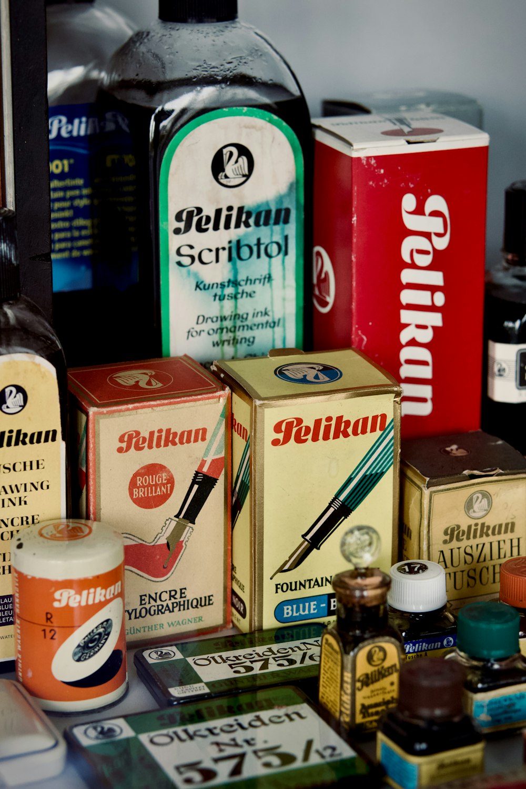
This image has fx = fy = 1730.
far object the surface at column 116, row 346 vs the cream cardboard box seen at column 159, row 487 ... the surface at column 116, row 346
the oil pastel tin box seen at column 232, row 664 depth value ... 0.718 metres
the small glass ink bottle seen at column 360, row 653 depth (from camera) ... 0.663 metres
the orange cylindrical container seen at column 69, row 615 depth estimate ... 0.681 metres
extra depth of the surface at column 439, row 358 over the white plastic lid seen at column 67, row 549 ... 0.134 metres
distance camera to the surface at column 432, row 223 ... 0.796 metres
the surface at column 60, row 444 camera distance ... 0.713 metres
